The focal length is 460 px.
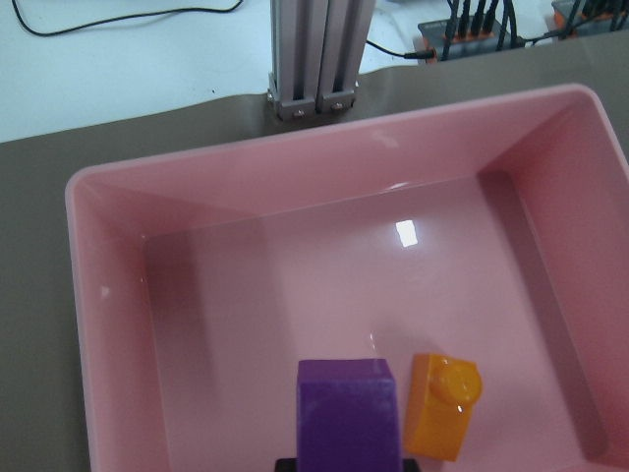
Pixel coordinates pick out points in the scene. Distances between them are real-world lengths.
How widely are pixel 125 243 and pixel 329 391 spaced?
230mm

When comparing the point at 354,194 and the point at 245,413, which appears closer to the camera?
the point at 245,413

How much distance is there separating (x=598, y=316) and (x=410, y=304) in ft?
0.421

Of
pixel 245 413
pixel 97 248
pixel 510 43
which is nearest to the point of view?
pixel 97 248

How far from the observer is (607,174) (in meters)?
0.286

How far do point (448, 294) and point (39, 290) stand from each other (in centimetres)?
30.2

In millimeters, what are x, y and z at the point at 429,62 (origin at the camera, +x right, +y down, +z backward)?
(130, -199, -517)

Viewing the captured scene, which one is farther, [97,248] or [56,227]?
[56,227]

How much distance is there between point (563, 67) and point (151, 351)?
42.8 cm

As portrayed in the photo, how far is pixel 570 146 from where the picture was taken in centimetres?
31.3

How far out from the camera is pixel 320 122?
1.249ft

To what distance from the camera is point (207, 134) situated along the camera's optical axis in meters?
0.373

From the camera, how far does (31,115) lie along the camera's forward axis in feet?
1.597

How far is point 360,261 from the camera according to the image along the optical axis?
35.1cm

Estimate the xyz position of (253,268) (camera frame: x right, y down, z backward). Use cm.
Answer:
(-4.7, 2.3, -34.4)

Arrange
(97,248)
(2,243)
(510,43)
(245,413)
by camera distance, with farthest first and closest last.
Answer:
(510,43), (2,243), (245,413), (97,248)

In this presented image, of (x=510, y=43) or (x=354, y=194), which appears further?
(x=510, y=43)

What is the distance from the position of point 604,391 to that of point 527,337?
61mm

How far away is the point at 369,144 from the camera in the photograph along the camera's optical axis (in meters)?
0.291

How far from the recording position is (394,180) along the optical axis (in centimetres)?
35.6

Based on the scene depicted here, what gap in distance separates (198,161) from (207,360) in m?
0.143

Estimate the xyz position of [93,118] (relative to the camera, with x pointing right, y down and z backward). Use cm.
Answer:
(-23.8, -12.9, -49.1)

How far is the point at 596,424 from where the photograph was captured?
0.328 metres
